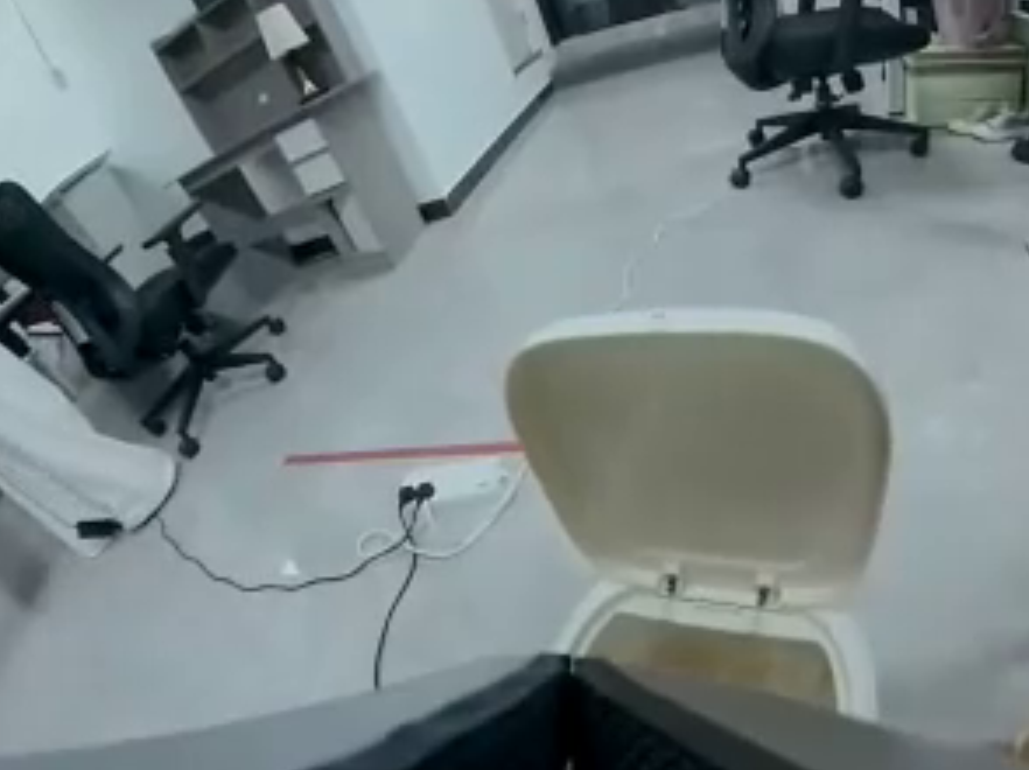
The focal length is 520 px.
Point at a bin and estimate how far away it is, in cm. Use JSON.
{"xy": [712, 467], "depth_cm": 25.3}
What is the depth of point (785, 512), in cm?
26.1
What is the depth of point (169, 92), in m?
1.852
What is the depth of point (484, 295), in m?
1.573
